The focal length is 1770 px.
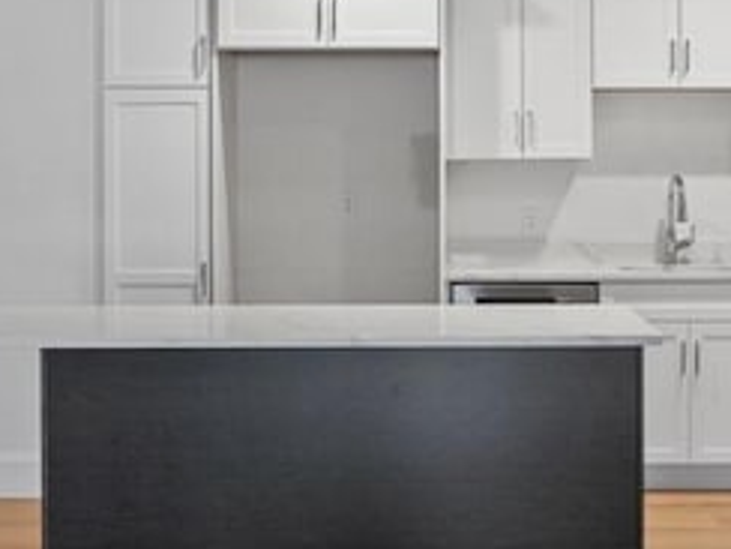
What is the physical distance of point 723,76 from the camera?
289 inches

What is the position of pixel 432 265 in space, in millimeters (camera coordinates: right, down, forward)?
(292, -39, 7649)

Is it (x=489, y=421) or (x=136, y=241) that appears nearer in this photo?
(x=489, y=421)

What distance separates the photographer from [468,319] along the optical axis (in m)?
5.17

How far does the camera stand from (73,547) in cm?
502

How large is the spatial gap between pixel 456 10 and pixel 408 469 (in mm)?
2888

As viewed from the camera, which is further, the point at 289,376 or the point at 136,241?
the point at 136,241

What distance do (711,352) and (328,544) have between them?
105 inches

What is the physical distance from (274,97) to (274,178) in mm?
347

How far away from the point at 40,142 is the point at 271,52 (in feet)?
3.33

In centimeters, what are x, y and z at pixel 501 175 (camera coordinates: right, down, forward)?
(60, -43, 772)

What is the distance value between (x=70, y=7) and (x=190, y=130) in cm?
70

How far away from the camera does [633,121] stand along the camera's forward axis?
766 centimetres

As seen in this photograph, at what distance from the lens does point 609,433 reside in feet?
16.1

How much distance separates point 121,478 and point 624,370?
4.73 ft

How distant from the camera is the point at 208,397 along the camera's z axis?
4.96 metres

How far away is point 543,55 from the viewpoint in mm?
7351

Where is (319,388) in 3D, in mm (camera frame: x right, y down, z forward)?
(-129, 318, 4959)

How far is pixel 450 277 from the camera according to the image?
7149mm

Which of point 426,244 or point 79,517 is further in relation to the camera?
point 426,244

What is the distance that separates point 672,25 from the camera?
7.32m
